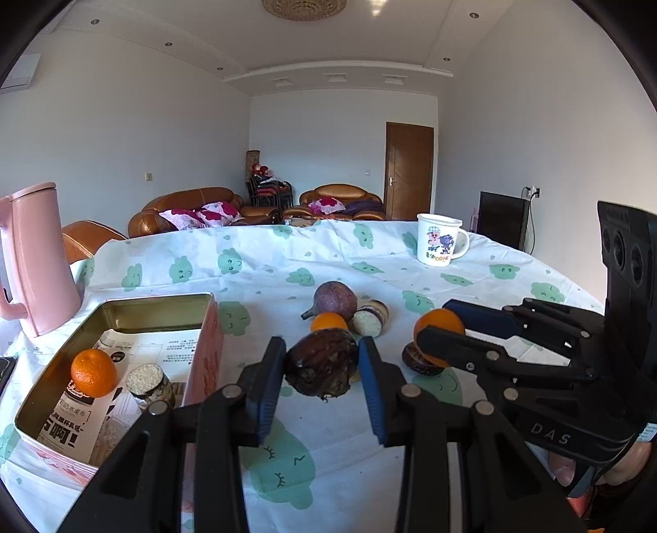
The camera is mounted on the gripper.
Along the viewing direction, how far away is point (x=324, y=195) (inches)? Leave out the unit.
155.5
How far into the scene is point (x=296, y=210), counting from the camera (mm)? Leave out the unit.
3574
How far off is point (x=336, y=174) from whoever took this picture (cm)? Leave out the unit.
419.7
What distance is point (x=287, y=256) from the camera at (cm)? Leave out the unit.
46.8
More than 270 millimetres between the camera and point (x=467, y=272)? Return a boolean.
true
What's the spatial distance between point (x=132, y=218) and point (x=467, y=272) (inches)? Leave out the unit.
115.8
